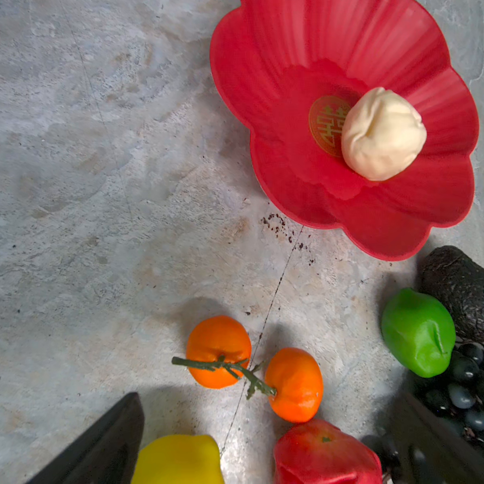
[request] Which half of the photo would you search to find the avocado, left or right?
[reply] right
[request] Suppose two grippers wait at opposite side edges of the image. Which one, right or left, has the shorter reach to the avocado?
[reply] right
